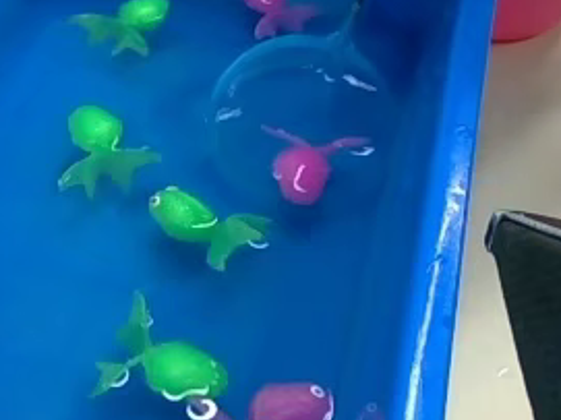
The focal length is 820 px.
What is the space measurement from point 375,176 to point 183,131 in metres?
0.071

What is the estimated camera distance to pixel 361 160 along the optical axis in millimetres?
300

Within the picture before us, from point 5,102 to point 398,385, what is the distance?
198mm

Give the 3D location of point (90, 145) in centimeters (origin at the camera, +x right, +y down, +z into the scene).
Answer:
(-6.7, -2.3, 28.0)

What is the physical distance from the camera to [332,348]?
0.245m

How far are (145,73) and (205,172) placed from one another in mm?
59

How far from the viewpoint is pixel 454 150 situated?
21.8 centimetres

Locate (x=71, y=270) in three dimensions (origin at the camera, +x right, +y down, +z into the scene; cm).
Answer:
(-6.7, 1.9, 25.5)

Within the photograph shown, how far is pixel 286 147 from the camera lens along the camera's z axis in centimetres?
29.2

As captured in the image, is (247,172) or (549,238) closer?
(549,238)

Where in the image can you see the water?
(342, 406)

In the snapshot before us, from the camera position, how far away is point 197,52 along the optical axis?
1.085 feet

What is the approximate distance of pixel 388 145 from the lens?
12.13 inches

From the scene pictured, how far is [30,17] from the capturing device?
33.1cm

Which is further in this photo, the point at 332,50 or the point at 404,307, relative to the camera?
the point at 332,50

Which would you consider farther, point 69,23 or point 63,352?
point 69,23

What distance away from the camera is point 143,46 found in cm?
32.3

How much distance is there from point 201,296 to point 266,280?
0.021m
